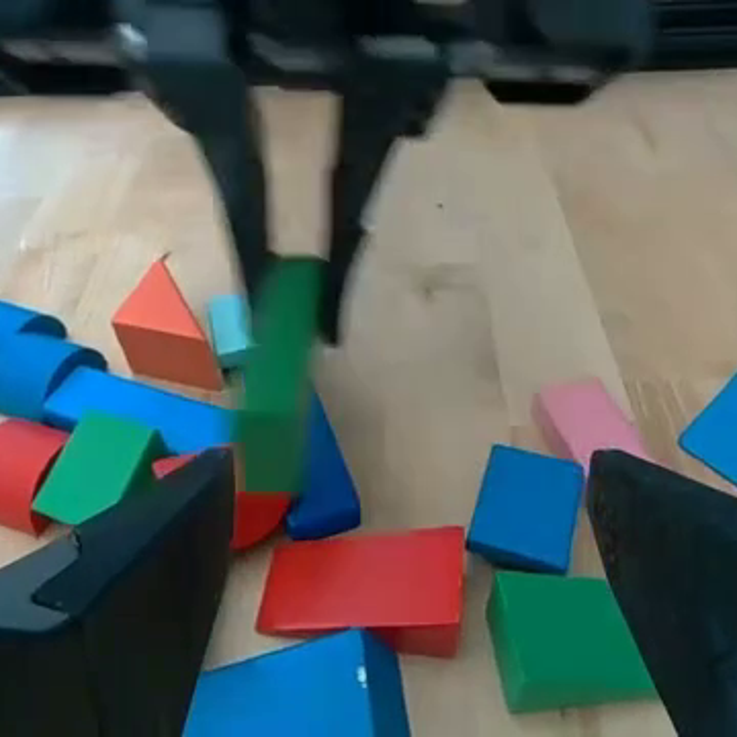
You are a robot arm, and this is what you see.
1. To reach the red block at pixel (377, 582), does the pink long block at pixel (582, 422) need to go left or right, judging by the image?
left
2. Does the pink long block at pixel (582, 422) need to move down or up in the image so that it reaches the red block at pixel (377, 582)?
down
